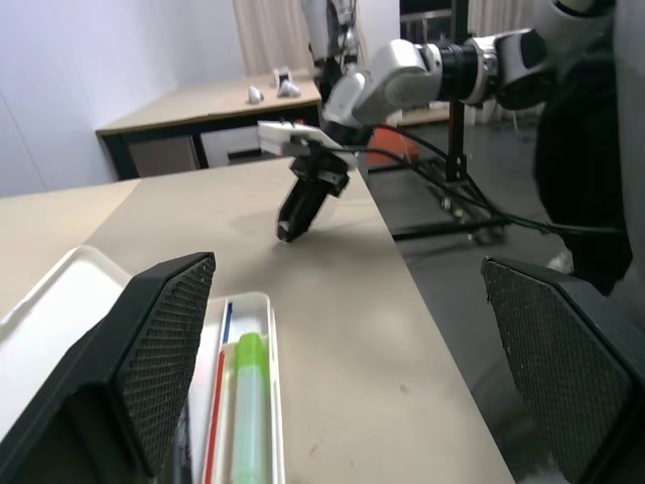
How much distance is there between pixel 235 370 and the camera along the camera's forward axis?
28.7 cm

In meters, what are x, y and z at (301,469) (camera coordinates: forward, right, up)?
(0.223, -0.010, -0.129)

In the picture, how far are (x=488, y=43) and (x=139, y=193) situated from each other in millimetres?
624

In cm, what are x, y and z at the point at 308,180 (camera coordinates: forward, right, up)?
(44.0, -1.2, 6.8)

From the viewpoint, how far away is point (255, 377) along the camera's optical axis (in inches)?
10.96

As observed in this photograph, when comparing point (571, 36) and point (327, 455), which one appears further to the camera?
point (571, 36)

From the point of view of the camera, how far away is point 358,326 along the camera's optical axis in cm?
33.0

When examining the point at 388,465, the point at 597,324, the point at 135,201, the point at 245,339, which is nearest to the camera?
the point at 597,324

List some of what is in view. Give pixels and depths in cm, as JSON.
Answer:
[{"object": "green marker", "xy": [250, 425], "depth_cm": 24.7}, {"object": "pencil case", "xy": [60, 304], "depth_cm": 27.5}]

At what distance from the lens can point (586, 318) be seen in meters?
0.07

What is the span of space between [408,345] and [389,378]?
0.122ft

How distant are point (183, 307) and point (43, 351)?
0.731ft

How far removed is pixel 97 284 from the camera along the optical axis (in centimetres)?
31.3

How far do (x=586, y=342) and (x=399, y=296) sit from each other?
298 mm

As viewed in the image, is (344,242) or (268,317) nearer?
(268,317)

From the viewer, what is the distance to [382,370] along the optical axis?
283 millimetres

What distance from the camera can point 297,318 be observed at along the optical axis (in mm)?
349

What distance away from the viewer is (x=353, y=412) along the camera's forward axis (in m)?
0.25
